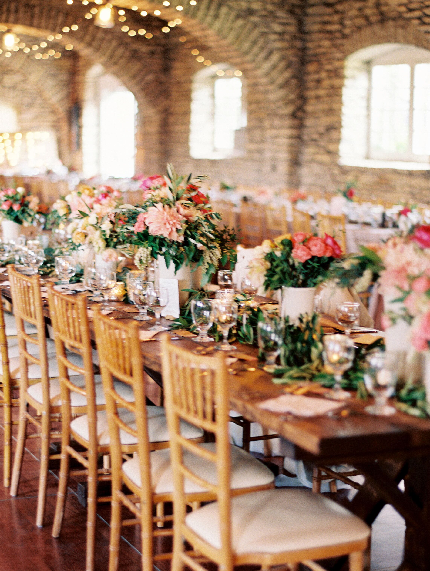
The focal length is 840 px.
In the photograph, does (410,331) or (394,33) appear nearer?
(410,331)

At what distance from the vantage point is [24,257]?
4884 mm

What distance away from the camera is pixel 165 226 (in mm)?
3513

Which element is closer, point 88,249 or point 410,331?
point 410,331

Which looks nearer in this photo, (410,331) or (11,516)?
(410,331)

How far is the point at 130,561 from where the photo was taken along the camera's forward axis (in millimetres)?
3207

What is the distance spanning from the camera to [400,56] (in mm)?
10381

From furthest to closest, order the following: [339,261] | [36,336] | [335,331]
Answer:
1. [36,336]
2. [335,331]
3. [339,261]

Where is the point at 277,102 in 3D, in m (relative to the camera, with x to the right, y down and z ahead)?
(0.85, -2.51, 11.64)

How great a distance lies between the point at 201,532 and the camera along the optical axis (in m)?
2.31

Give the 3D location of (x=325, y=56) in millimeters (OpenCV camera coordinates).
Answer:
(1457, -3002, 11171)

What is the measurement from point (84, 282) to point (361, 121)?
7426 mm

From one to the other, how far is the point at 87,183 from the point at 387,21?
4363mm

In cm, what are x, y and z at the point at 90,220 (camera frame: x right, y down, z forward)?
(-60, -31, 409)

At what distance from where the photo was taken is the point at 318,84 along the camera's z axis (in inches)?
447

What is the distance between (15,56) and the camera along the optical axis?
17.9m

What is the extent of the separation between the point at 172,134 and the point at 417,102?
5737mm

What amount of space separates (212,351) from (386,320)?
76cm

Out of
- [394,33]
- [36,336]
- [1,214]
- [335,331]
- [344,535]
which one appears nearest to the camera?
[344,535]

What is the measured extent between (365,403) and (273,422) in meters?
0.32

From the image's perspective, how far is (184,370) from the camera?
234 cm

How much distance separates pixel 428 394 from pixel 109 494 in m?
1.91

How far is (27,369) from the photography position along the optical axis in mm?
3801
